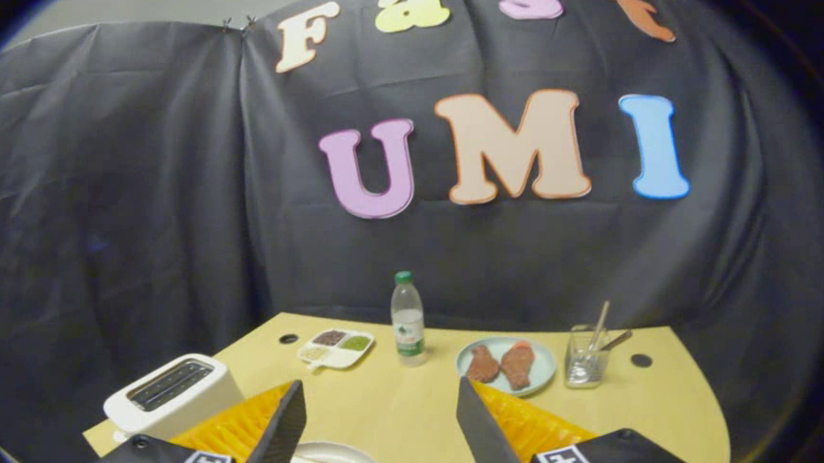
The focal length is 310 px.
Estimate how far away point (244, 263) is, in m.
1.069
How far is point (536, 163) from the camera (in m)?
0.652
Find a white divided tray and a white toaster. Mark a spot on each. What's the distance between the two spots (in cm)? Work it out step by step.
White divided tray: at (325, 352), depth ~ 69.5 cm
White toaster: at (168, 400), depth ~ 30.9 cm
Offset across the image ~ 15.4 cm
Depth offset = 69.5 - 30.9 = 38.6 cm
Total distance = sqrt(offset across the image**2 + depth offset**2) = sqrt(15.4**2 + 38.6**2) = 41.6 cm
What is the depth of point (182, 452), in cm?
6.2
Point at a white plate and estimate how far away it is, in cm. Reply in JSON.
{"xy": [346, 457], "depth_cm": 37.1}
